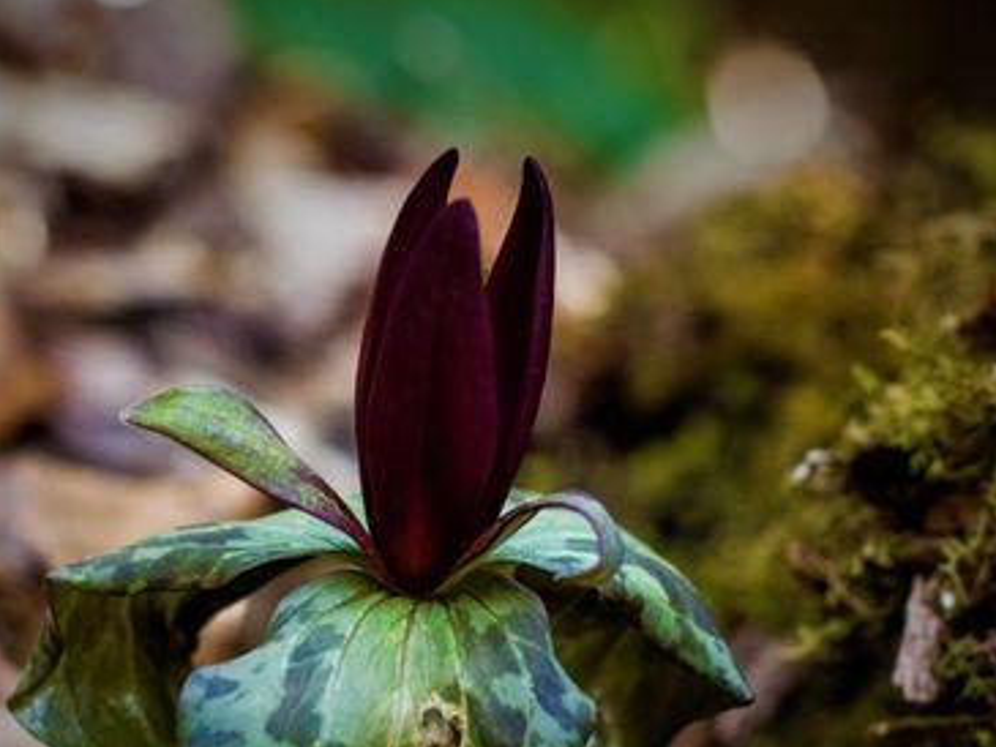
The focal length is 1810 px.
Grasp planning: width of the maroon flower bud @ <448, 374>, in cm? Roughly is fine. ~2 cm.
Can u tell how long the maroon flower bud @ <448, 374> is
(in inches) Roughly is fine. ~2 in.
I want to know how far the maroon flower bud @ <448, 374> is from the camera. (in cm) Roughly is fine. ~20 cm.
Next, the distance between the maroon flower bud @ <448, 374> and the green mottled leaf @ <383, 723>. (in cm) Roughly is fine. ~4 cm.
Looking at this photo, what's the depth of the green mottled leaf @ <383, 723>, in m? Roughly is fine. ~0.19 m.
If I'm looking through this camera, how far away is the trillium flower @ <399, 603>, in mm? ~204 mm.
